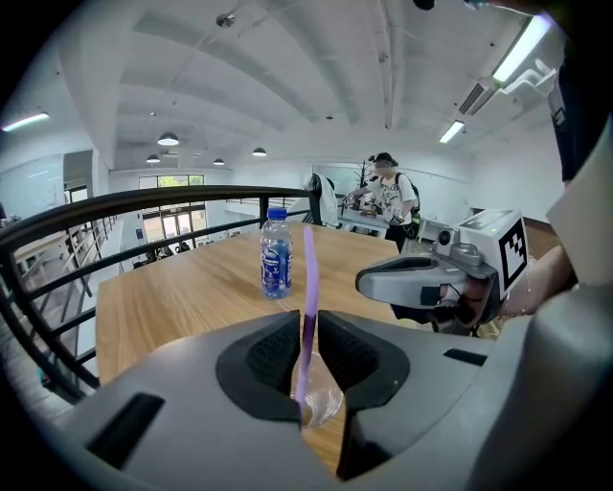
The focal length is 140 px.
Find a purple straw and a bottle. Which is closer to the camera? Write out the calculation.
Purple straw: pixel (313, 311), depth ≈ 10.2 cm
Bottle: pixel (275, 243), depth ≈ 29.0 cm
Depths: 10.2 < 29.0
Answer: purple straw
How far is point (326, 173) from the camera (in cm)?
505.9
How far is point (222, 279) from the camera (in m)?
0.39
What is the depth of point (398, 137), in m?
3.60
